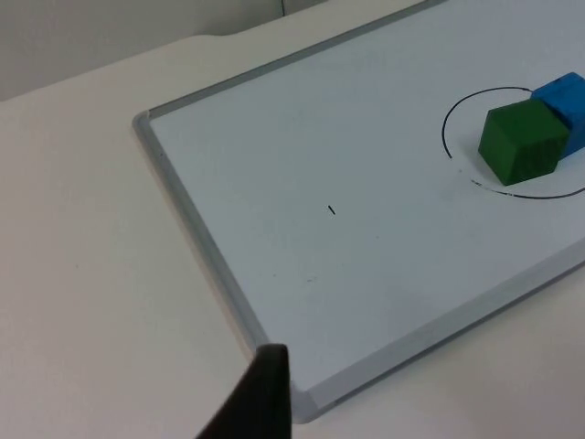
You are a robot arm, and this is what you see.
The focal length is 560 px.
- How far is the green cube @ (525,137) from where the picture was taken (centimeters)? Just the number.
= 47.4
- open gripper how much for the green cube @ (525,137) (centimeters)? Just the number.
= 7.5
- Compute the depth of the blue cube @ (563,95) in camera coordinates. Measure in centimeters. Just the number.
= 49.6
